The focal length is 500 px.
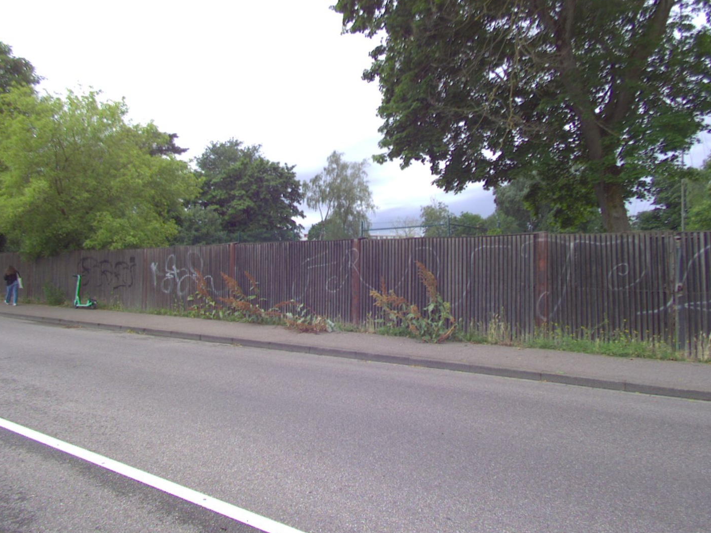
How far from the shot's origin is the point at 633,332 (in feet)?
29.2

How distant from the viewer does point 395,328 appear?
1105cm

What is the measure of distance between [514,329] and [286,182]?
59125 mm

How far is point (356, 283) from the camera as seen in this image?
1161cm

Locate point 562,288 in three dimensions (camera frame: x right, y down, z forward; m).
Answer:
(3.69, 0.38, 9.45)

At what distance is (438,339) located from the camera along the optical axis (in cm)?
988

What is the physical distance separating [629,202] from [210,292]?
49.9 feet

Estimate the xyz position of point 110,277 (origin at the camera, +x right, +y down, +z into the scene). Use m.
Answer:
(-8.52, 0.38, 16.77)

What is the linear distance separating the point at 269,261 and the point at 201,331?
2.61 m

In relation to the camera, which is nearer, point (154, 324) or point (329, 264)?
point (329, 264)

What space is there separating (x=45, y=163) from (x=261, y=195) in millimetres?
49314

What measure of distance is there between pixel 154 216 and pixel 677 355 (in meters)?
16.9

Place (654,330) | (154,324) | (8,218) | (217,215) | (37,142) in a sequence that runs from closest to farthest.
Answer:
(654,330) < (154,324) < (8,218) < (37,142) < (217,215)

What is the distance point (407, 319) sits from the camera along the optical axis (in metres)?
10.2

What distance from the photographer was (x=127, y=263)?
16.3 m

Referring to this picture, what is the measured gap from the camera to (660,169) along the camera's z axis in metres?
13.6

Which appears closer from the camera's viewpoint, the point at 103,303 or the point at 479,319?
the point at 479,319

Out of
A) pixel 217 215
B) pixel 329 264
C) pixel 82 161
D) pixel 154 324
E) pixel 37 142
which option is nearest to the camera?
pixel 329 264

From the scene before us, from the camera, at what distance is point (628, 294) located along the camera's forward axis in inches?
351

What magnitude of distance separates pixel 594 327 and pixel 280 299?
7044 millimetres

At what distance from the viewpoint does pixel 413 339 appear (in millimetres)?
10110

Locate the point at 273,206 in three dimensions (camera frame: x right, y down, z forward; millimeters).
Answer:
(-11021, -7815, 66228)

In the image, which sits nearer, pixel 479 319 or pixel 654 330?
pixel 654 330
